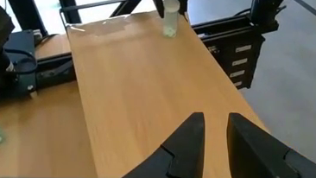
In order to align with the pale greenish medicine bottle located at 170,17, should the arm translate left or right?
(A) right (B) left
(B) left
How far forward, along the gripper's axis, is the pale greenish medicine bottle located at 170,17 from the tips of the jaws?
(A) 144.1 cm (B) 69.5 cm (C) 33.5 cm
(C) 33.5 cm
